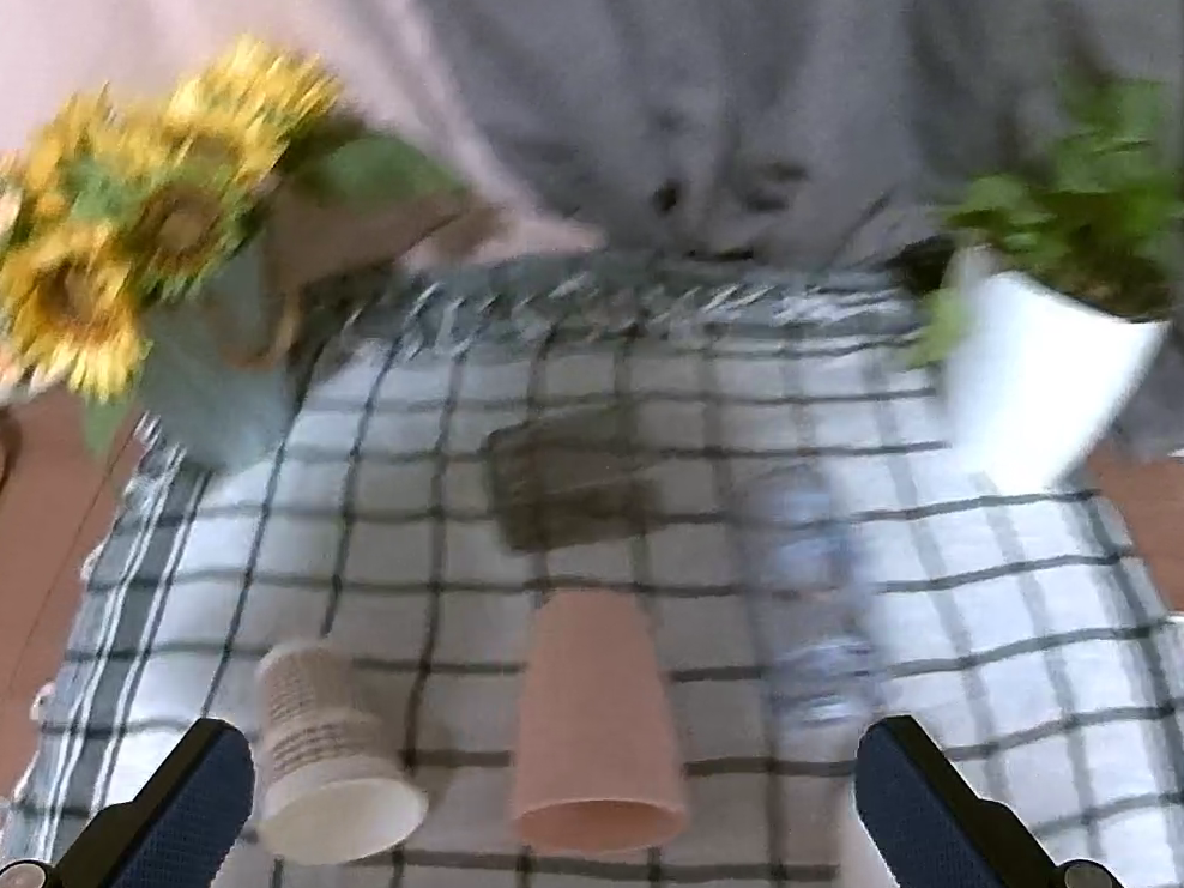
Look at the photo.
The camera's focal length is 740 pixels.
Prompt: If this photo were printed and then turned round through a full circle, which side would the white cup seen at [338, 799] be on, right or left?
Response: left

Prompt: Tap the pink cup seen at [598, 750] on its side nearest the white cup seen at [338, 799]. Does it scoot left or right as the camera sees it?
Response: right

Prompt: If someone looks at this photo as it is, which side, left or right, should they search for the white potted plant seen at [1051, 313]?
Response: right

Prompt: Taking horizontal pixel position as a number rising toward the right, does the white potted plant seen at [1051, 313] score higher than the pink cup seen at [598, 750]?
Response: yes

